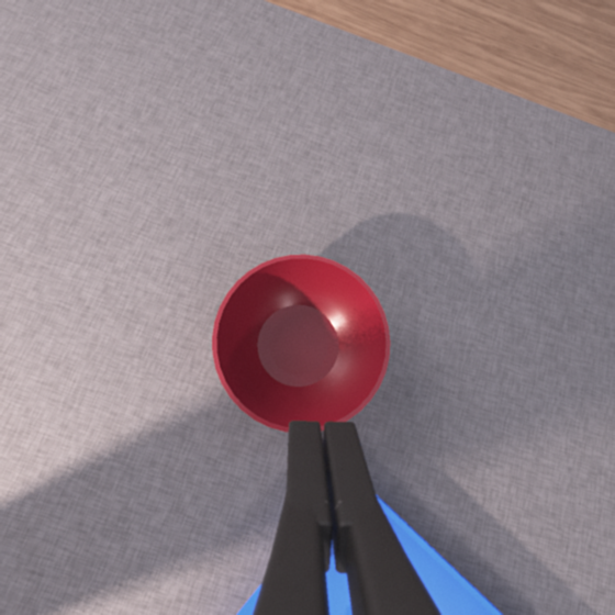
In this image, the depth of pixel [515, 602] is roughly 265 mm.
The estimated depth of the bowl at pixel [300, 342] from the camera is 282 mm.
The depth gap between pixel [294, 365] and the farther pixel [560, 84] is 1108 mm.
In this image, the depth of pixel [382, 453] is roughly 276 mm.
distance from the bowl at pixel [300, 342] to pixel [515, 602] is roughly 252 mm
The camera is separated from pixel [481, 166] by 334 mm.
By my estimate, pixel [424, 20] is 1382 mm from the camera.
Seen from the camera, pixel [375, 9] lies at a depth of 1369 mm.
